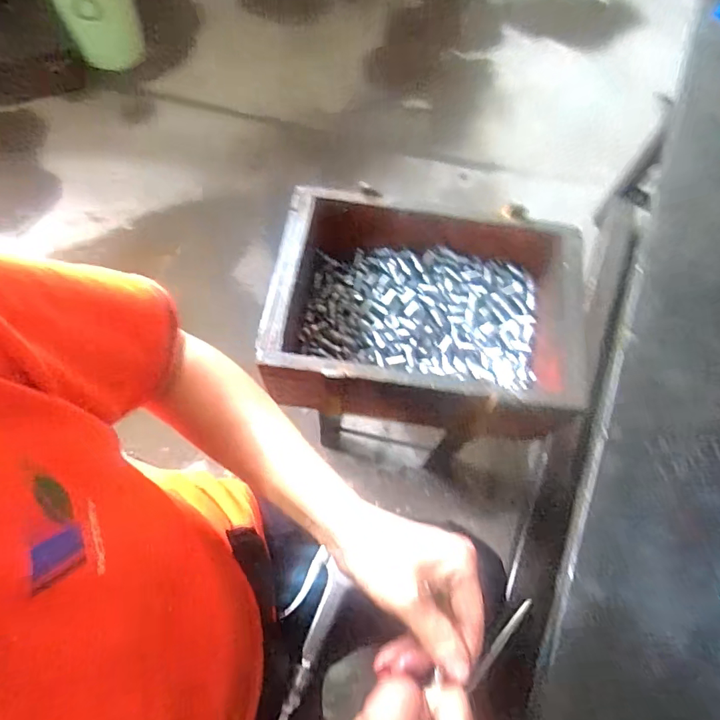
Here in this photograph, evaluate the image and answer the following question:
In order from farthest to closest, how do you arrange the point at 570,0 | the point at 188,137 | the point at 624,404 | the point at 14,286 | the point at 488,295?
1. the point at 570,0
2. the point at 188,137
3. the point at 488,295
4. the point at 624,404
5. the point at 14,286

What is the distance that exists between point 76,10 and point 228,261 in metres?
0.780

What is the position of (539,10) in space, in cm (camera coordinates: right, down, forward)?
(63.4, -123.6, 171.7)

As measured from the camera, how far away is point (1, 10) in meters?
1.327

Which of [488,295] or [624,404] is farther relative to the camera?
[488,295]

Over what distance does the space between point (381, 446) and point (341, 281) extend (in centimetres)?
37.4

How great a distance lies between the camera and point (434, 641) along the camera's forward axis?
0.954ft

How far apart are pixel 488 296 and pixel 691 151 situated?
295mm

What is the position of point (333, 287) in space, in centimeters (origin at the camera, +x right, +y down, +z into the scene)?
(-3.8, -10.1, 67.7)

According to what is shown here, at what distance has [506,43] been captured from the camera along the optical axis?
1.537 meters

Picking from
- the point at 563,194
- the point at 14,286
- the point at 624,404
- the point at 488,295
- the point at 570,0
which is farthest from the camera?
the point at 570,0

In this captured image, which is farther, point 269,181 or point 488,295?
point 269,181

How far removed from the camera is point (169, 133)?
140.7cm

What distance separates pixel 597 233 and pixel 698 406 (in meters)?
0.907

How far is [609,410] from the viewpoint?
0.469 metres

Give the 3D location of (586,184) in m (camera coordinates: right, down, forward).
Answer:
(0.572, -0.443, 1.227)

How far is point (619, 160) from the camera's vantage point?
117.4 cm

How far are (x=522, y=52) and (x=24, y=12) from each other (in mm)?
1426

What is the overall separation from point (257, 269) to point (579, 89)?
3.485 feet

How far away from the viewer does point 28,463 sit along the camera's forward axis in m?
0.197

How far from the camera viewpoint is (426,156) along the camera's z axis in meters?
1.353

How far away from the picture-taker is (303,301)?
26.49 inches

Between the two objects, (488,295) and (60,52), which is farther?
(60,52)
